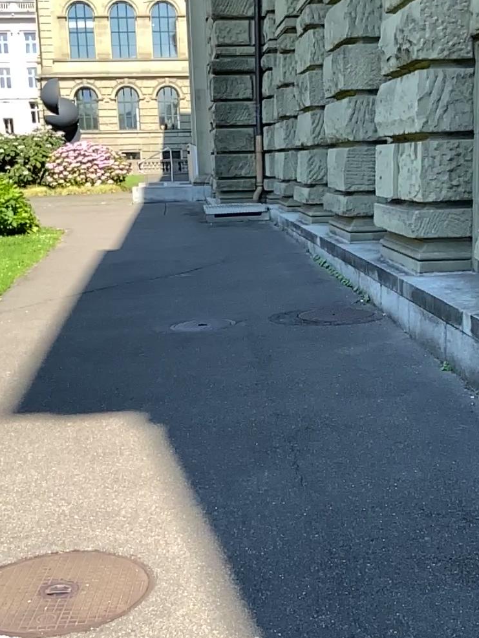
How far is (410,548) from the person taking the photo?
12.2 feet

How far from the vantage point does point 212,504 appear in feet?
14.2

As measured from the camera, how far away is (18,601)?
136 inches

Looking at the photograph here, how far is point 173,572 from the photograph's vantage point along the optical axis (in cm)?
366

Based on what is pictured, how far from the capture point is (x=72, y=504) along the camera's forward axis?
4.50 m
